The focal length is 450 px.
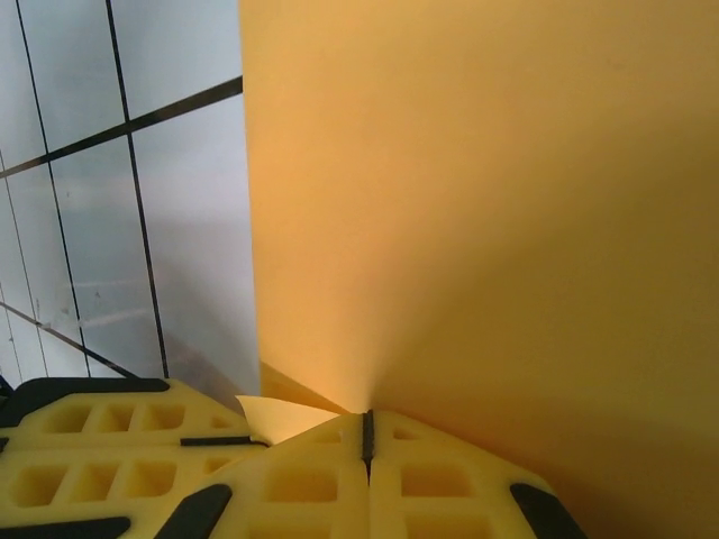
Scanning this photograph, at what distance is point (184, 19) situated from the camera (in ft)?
0.381

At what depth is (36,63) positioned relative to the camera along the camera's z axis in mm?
202

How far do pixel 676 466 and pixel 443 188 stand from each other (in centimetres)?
5.0

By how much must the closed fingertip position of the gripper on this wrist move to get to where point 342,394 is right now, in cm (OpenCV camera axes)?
(-0.6, -0.8, 0.6)

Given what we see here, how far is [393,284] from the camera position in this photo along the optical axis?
8.3cm

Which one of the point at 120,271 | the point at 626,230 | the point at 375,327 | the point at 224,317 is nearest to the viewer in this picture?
the point at 626,230

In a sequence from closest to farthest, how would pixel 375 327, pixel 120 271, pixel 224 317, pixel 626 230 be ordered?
1. pixel 626 230
2. pixel 375 327
3. pixel 224 317
4. pixel 120 271

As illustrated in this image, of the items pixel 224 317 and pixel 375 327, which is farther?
pixel 224 317

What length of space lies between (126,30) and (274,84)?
0.081 metres

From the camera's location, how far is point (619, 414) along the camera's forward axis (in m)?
0.061

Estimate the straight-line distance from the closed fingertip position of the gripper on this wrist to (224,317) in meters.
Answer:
0.060

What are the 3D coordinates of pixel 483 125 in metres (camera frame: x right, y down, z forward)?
(0.018, -0.022, 0.065)

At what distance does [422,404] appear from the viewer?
3.30 inches

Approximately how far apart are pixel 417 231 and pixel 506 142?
0.021 metres

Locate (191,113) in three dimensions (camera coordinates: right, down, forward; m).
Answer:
(-0.046, -0.044, 0.122)

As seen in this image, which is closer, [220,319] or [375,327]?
[375,327]

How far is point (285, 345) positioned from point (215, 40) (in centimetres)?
7.7

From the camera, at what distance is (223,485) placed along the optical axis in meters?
0.064

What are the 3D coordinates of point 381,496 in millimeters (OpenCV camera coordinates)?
(3, 31, 60)

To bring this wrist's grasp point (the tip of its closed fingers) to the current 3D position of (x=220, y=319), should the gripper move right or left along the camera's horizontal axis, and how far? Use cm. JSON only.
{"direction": "left", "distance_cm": 4.3}

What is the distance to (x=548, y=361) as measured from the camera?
2.59 inches

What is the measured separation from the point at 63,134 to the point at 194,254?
0.381ft

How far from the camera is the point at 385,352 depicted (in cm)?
8.7

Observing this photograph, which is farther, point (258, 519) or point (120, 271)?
point (120, 271)

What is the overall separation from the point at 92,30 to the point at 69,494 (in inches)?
5.91

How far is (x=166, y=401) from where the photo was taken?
0.408 feet

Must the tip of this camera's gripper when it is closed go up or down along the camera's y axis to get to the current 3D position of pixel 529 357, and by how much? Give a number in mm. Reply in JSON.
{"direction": "up", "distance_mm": 22}
